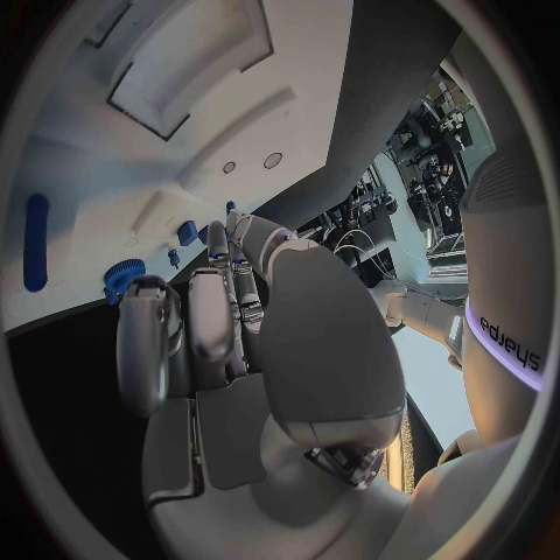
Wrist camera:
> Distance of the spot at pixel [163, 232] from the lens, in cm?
roughly 15.2 cm
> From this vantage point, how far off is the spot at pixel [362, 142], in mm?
roughly 211 mm
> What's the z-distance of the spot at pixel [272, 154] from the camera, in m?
roughly 0.142 m
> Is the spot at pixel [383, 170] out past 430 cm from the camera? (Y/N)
N
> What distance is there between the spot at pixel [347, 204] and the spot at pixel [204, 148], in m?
roughly 0.763 m
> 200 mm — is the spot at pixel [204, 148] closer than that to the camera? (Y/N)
Y
